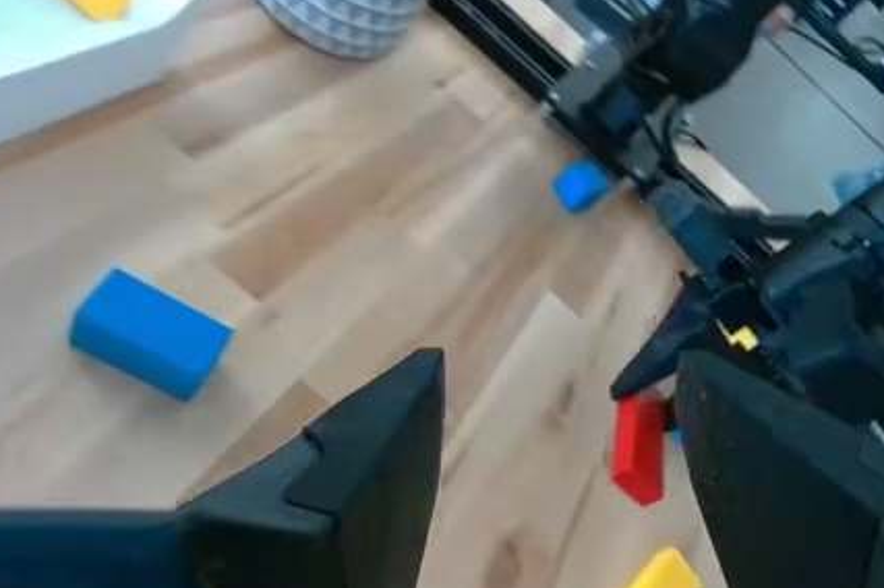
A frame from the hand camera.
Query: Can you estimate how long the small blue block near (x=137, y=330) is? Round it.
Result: approx. 6 centimetres
